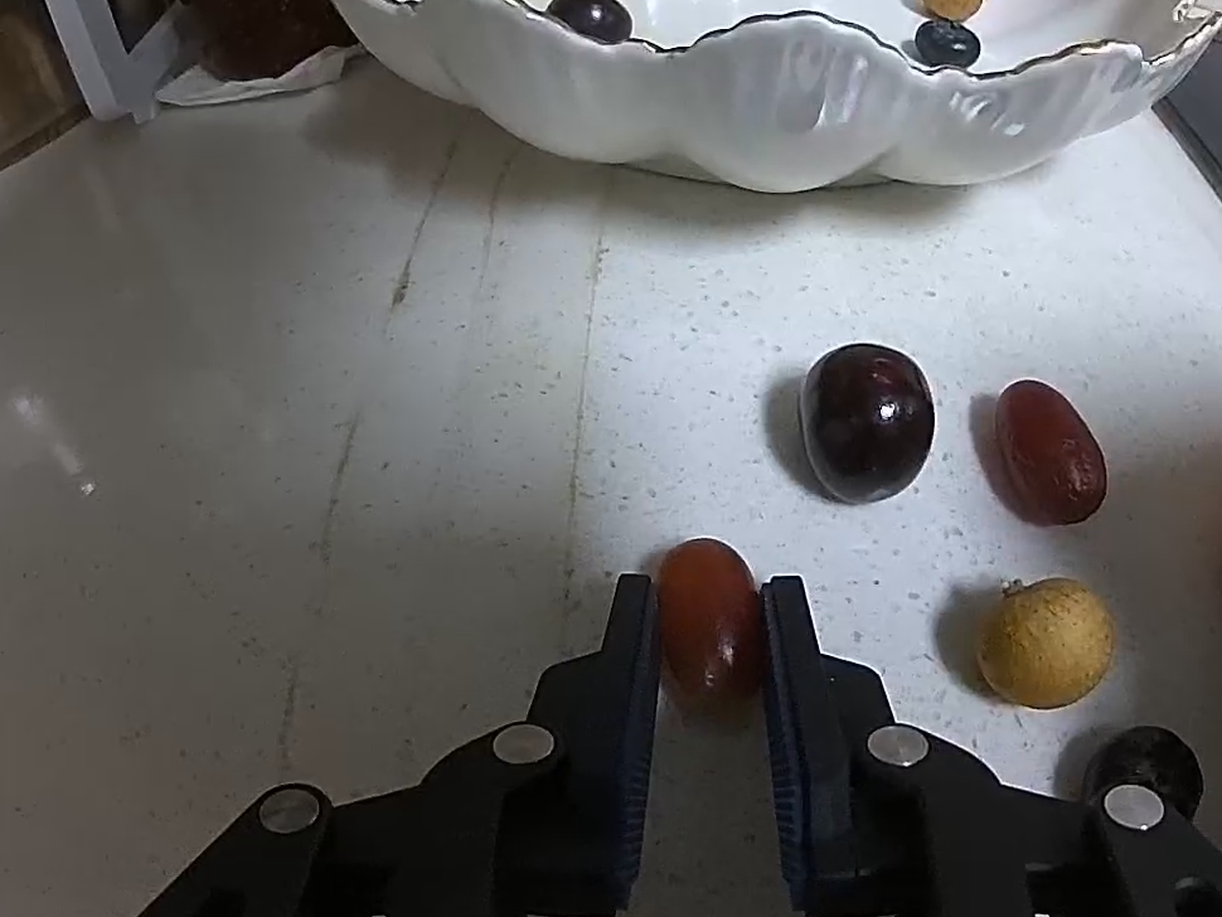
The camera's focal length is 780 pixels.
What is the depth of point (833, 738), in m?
0.078
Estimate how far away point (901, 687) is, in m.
0.122
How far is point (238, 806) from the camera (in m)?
0.102
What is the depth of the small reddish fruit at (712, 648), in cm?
12.4
